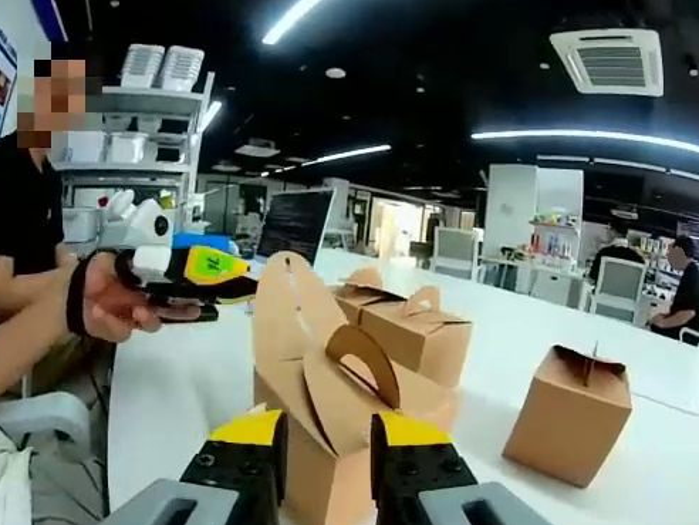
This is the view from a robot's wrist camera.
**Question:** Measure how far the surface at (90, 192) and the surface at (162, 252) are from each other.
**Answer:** 3.915 m

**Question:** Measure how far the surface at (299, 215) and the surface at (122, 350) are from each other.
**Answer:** 0.631 m

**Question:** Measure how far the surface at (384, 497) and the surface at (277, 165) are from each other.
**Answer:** 6.026 m

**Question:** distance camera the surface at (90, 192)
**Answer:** 2.567 m

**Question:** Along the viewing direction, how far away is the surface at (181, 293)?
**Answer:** 0.223 m

